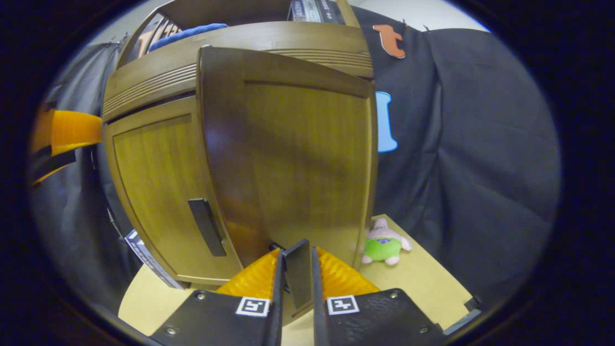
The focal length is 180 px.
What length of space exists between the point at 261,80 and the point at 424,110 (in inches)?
30.30

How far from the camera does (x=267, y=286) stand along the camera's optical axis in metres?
0.08

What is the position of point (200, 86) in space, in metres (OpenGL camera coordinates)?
(-0.063, 0.060, -0.080)

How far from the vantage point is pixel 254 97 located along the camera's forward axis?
107mm

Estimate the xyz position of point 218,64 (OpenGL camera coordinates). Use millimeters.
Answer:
(-55, 80, -82)

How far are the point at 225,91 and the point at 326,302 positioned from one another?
145 millimetres

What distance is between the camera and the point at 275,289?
75mm

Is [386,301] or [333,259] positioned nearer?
[386,301]

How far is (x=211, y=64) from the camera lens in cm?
7.9

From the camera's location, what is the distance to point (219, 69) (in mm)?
84

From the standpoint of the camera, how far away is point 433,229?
69.3 cm

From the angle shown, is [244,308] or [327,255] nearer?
[244,308]

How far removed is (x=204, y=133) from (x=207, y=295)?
0.330 ft

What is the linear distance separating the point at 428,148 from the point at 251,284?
83.9 cm

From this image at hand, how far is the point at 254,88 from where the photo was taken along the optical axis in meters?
0.10

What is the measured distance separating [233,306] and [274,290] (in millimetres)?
28

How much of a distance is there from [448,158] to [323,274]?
83.1cm

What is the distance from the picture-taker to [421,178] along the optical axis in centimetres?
69.7

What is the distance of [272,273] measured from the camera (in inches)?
3.66

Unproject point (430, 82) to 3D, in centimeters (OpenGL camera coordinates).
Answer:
(58.3, 47.8, -57.2)

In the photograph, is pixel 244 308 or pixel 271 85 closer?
pixel 244 308
